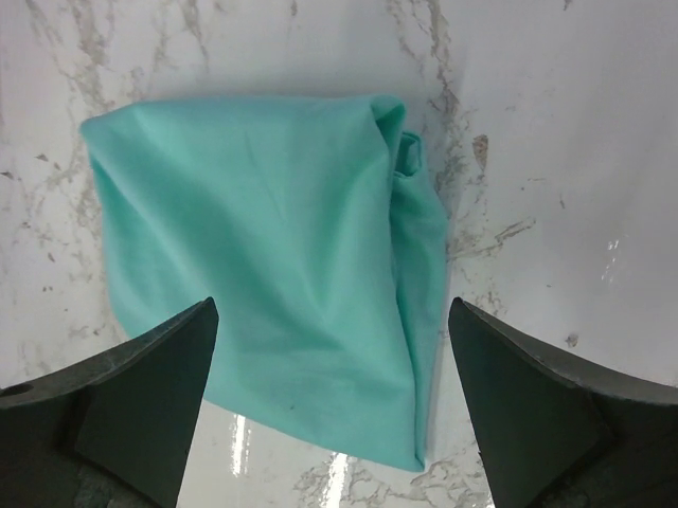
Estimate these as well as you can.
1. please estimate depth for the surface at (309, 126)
18.9 cm
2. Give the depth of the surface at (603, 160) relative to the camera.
16.5 cm
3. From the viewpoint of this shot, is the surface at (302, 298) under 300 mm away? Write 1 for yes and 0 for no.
1
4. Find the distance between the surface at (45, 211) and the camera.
36.7 cm
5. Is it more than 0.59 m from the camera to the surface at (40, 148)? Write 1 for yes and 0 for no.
0
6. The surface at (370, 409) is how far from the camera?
22.1 cm
